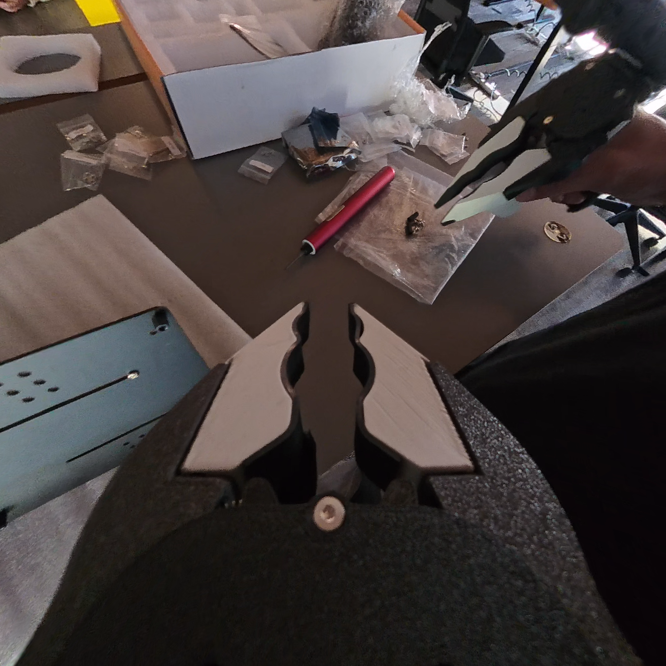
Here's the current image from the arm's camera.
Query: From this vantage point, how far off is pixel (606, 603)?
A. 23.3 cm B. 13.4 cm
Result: B
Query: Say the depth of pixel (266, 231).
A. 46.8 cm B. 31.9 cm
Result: B
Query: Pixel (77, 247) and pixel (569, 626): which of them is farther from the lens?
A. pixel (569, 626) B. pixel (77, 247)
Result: B
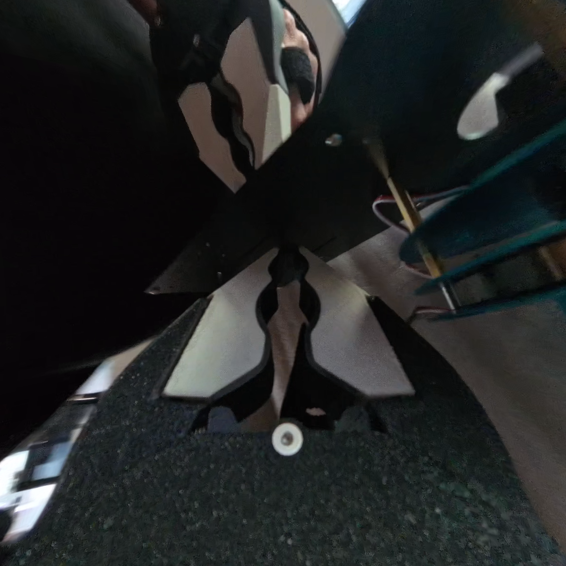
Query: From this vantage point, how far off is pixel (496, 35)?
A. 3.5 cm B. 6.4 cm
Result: B
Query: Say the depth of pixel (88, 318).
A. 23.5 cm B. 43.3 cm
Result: A
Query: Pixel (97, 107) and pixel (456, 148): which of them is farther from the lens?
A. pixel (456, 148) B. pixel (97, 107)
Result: B
